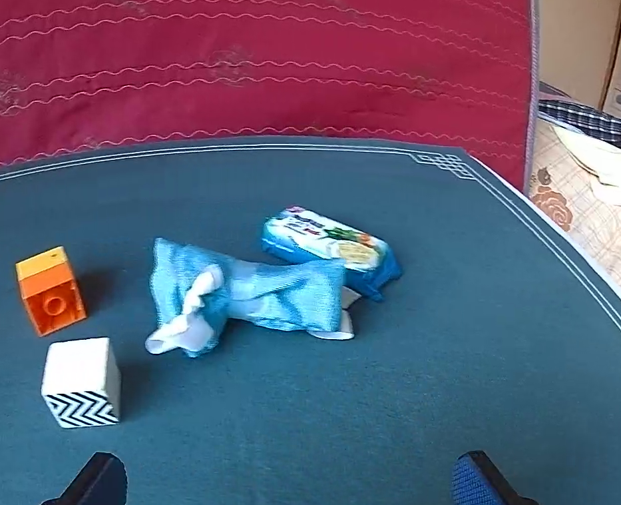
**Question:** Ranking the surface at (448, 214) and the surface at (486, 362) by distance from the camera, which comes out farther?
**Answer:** surface at (448, 214)

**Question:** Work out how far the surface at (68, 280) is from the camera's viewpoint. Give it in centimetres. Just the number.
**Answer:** 19.8

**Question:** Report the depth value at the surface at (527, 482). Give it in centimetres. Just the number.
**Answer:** 16.6

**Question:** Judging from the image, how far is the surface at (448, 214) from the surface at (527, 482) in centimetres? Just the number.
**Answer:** 26.9

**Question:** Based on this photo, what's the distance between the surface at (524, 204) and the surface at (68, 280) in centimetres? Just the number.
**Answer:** 47.6

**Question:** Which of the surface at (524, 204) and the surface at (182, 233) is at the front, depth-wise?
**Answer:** surface at (182, 233)

